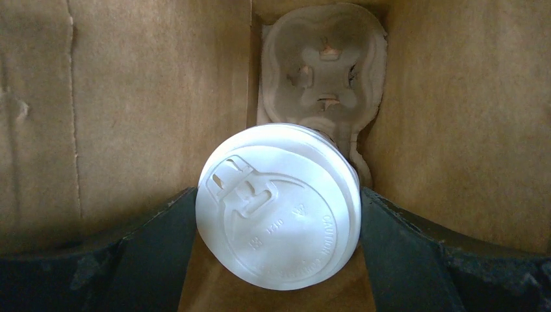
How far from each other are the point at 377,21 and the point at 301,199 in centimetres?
12.4

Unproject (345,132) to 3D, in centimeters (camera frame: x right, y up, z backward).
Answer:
(4.4, 1.8, -18.4)

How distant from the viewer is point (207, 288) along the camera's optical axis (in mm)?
156

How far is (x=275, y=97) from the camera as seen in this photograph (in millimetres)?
194

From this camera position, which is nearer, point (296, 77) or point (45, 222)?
point (45, 222)

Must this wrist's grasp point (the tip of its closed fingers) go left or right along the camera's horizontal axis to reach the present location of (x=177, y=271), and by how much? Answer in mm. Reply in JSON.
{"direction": "left", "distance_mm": 41}

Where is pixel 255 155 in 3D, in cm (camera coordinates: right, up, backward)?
(-1.1, 0.2, -13.3)

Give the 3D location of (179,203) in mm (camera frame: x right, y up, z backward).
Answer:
(-43, -19, -122)

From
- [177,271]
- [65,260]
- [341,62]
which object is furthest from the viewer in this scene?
[341,62]

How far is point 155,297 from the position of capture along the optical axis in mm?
97

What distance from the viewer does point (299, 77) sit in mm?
190

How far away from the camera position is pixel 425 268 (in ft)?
0.256

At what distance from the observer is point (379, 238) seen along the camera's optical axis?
113 millimetres

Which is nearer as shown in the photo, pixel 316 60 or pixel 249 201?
pixel 249 201

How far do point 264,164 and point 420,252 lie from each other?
0.245ft

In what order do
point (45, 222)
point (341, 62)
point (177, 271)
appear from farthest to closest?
point (341, 62) → point (177, 271) → point (45, 222)

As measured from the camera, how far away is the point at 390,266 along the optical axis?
0.102 metres

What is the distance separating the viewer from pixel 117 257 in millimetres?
75

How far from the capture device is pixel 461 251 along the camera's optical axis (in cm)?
6.5

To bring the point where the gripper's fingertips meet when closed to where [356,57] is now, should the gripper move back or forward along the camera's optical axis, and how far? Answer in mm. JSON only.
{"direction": "forward", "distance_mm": 31}

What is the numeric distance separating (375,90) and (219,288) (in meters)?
0.152

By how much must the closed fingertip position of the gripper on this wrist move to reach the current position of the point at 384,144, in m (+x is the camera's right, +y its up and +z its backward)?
(0.065, 0.027, -0.020)

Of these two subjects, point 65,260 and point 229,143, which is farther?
point 229,143

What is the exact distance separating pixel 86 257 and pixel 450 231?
0.102 metres

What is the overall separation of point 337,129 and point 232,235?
95 mm

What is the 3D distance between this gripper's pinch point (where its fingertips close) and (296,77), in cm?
8.6

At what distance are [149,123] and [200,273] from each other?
0.280 ft
